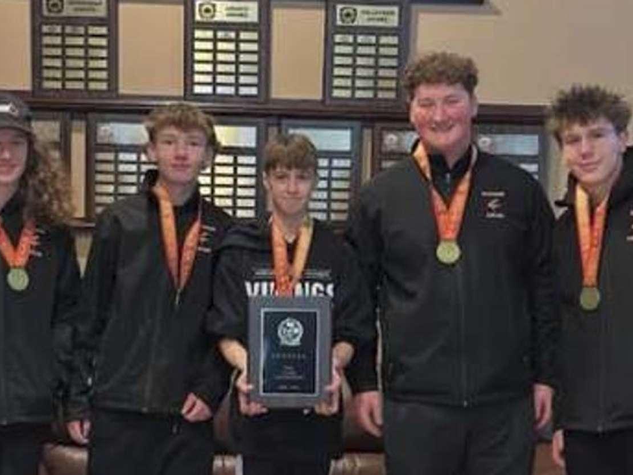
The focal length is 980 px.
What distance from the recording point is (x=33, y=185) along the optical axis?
2572 mm

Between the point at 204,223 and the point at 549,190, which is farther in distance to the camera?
the point at 549,190

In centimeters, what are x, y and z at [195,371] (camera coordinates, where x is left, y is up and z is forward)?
(32, -36, 262)

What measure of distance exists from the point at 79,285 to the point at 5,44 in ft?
4.95

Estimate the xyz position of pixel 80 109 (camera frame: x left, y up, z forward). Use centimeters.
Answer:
(90, 49, 374)

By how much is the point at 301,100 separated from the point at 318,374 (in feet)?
5.10

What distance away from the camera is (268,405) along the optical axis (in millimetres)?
2493

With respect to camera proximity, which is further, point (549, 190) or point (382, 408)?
point (549, 190)

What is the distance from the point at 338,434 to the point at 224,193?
144cm

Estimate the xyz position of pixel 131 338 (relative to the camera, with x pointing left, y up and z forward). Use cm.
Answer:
(49, -27, 259)

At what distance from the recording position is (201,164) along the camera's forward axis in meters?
2.66

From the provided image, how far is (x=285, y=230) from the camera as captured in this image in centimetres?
261

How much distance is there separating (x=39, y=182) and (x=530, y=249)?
1304 millimetres

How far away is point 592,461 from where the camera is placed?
245cm

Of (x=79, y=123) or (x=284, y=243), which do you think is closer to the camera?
(x=284, y=243)

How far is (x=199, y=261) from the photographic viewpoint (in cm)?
263

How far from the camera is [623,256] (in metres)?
2.44

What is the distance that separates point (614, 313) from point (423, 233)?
1.68 feet

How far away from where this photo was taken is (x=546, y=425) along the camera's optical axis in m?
2.60

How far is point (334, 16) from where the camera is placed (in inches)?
148

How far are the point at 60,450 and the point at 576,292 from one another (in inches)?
82.6
